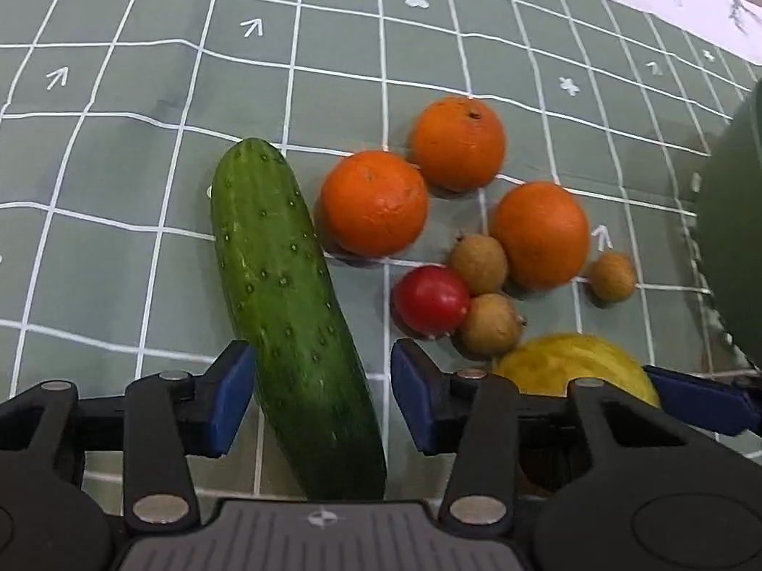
(1) If a cover slid in from the right edge of the image, would the large yellow-green fruit located at x=541, y=366 be hidden after or before the orange located at x=373, y=199? Return JSON.
Solution: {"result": "before"}
(2) Which of the orange located at x=373, y=199 or the large yellow-green fruit located at x=541, y=366 could be slid left, as the camera sees it, without getting any closer to the other? Return JSON.
Solution: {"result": "the orange"}
(3) Which is nearer to bumping into the bottom border of the picture: the large yellow-green fruit located at x=541, y=366 or the orange located at x=373, y=199? Return JSON.
Solution: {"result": "the large yellow-green fruit"}
(4) Does a band rising from the image's bottom edge touch the orange located at x=373, y=199 before it touches the small red fruit located at x=429, y=301? Return JSON.
Solution: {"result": "no"}
